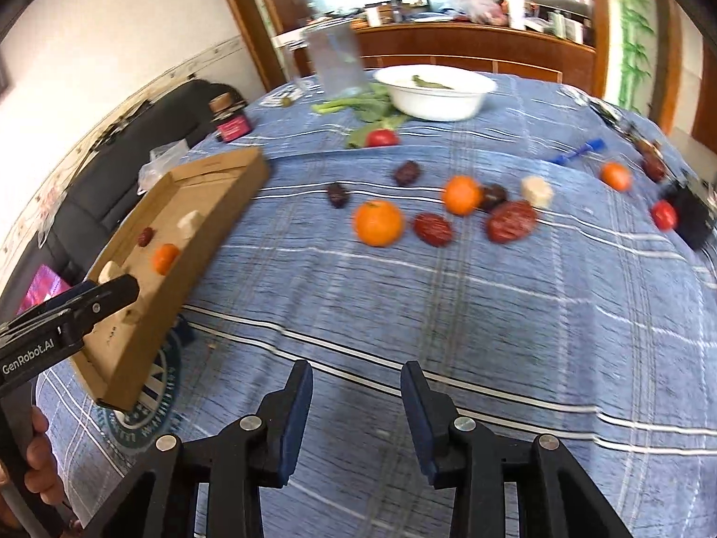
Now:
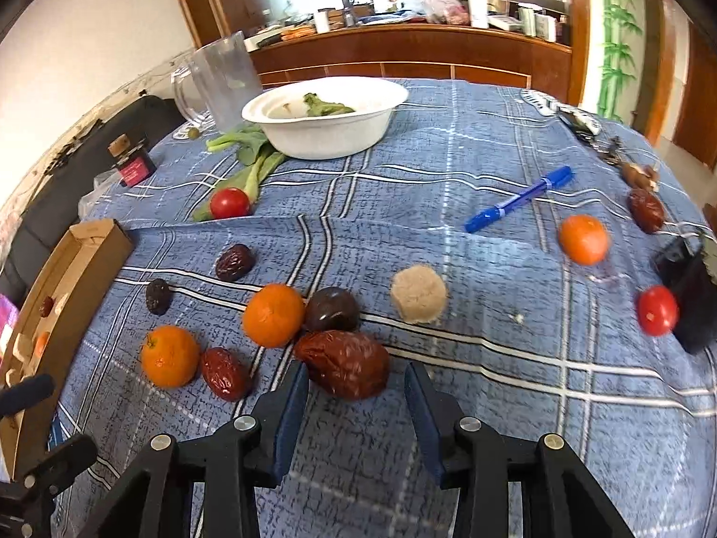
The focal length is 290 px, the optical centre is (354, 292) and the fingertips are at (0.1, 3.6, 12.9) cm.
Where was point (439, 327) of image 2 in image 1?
[549, 209]
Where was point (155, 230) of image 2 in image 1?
[301, 158]
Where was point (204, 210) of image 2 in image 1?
[354, 144]
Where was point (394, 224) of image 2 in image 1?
[512, 156]
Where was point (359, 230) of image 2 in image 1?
[492, 158]
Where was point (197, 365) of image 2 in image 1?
[403, 229]
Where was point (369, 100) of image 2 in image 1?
[460, 84]
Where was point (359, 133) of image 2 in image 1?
[468, 105]
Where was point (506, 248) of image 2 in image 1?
[575, 174]
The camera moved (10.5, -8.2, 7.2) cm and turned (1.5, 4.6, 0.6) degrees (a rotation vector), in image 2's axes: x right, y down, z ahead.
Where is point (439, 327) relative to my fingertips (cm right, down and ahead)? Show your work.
Match in image 1: (549, 209)
Lens distortion: too large to triangulate
Estimated depth ≈ 13.7 cm
Right of the camera ≈ 4.2 cm
Down from the camera ≈ 1.7 cm
From the fingertips = (right, down, depth) - fingertips = (4.2, 1.7, 13.7) - (0.1, 3.6, 12.9) = (4.1, -1.9, 0.8) cm
If I closed now, would that point be between the fingertips? maybe
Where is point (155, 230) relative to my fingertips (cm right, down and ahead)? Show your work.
Match in image 1: (301, 158)
Lens distortion: too large to triangulate
Estimated depth ≈ 22.4 cm
Right of the camera ≈ -19.0 cm
Down from the camera ≈ -5.9 cm
From the fingertips = (right, down, depth) - fingertips = (-19.0, -5.9, 22.4) - (0.1, 3.6, 12.9) = (-19.1, -9.5, 9.5) cm
If I closed now, would that point be between the fingertips? no
